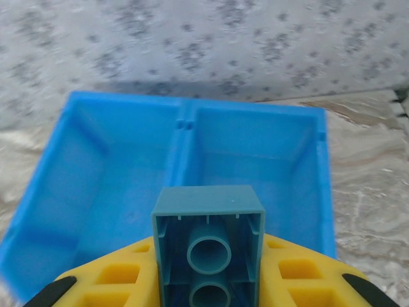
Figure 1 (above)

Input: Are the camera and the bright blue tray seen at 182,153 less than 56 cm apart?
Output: yes
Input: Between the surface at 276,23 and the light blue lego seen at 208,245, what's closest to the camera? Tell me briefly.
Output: The light blue lego seen at 208,245, it seems.
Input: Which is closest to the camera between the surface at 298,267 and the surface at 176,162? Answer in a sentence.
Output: The surface at 298,267 is closest.
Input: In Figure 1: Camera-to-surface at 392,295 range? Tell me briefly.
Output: About 28.9 cm.
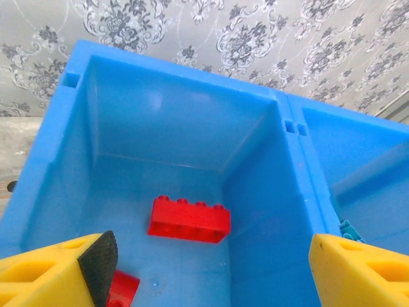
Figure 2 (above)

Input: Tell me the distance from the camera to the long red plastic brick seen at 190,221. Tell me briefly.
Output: Roughly 19.8 cm from the viewpoint.
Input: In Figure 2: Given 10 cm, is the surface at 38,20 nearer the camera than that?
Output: no
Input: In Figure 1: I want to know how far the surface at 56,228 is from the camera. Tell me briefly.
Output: 29.2 cm from the camera.
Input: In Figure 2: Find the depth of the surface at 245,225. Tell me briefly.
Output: Close to 20.7 cm.
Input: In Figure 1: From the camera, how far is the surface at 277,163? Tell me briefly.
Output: Looks like 36.2 cm.
